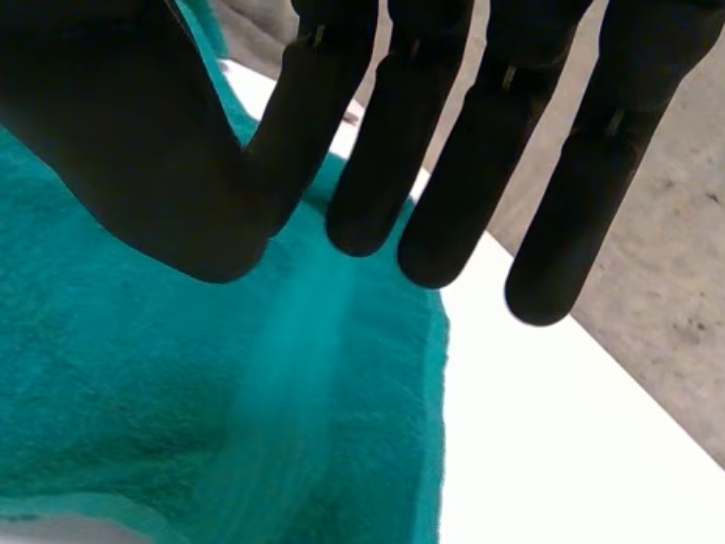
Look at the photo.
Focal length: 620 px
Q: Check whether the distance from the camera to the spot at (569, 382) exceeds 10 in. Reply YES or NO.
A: YES
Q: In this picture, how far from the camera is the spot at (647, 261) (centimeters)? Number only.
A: 59.0
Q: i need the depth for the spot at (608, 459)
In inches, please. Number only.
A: 15.8
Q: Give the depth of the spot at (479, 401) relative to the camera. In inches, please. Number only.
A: 13.8
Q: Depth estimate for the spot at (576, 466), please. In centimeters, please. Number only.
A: 36.4
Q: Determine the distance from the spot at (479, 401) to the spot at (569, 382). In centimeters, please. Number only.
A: 14.9
